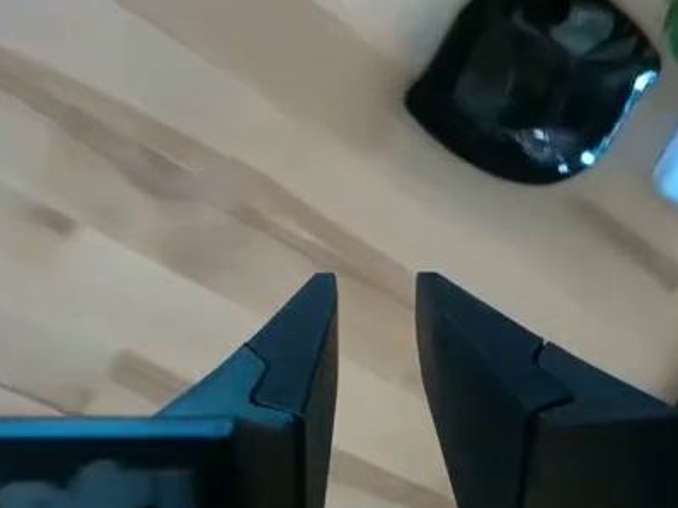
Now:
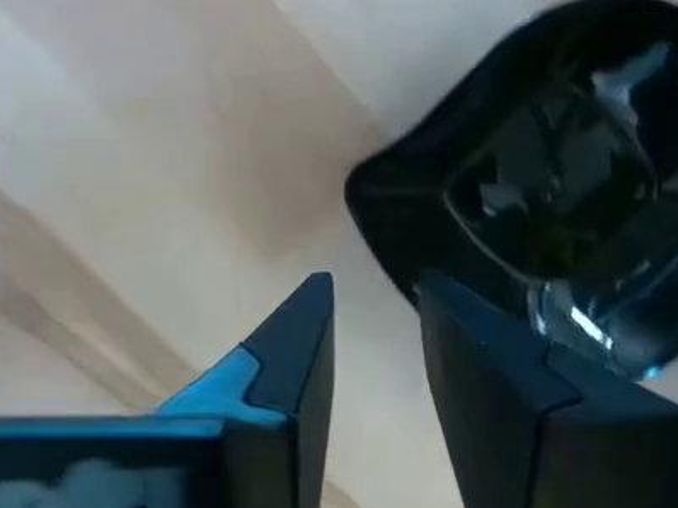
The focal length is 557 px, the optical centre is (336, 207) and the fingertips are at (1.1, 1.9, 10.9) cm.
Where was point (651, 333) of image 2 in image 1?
[568, 129]
